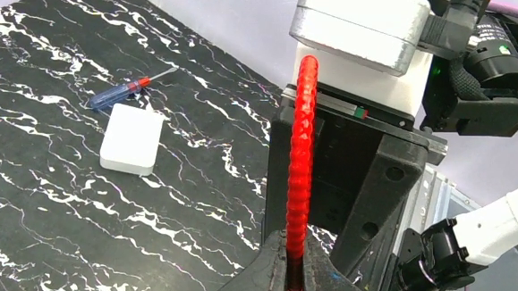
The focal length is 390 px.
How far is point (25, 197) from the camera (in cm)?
45.9
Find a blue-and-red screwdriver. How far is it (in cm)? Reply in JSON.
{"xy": [116, 94], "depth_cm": 58.3}
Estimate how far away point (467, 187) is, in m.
0.827
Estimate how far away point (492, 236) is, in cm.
47.8
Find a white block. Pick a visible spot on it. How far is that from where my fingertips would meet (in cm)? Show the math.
Where the fingertips would meet: at (294, 242), depth: about 14.9 cm
White block: at (135, 125), depth: about 55.2 cm
Ahead = object depth - fingertip depth = 55.2 - 14.9 = 40.3 cm
Right of the fingertips: about -23.4 cm
Down from the fingertips: about -12.0 cm
Straight-line distance = sqrt(ahead^2 + right^2 + down^2) = sqrt(40.3^2 + (-23.4)^2 + (-12.0)^2) = 48.1 cm
